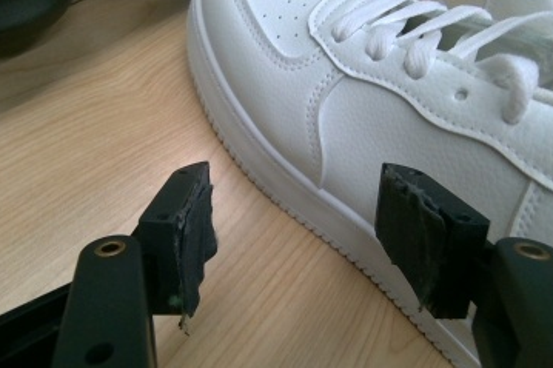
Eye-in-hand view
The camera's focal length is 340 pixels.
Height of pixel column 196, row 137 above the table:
0.0 cm
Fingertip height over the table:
5.0 cm
